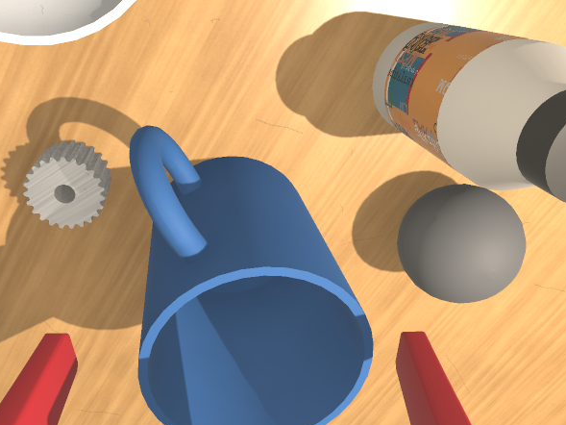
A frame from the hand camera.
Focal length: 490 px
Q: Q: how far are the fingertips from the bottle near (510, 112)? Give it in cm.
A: about 10.8 centimeters
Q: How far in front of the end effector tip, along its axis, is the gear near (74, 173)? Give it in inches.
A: about 2.8 inches
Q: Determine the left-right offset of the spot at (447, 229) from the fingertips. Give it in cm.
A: right: 8.8 centimeters
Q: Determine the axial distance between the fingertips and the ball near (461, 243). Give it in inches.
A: about 2.6 inches
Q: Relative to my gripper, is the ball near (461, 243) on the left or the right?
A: right
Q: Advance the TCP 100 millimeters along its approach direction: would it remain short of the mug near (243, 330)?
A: no
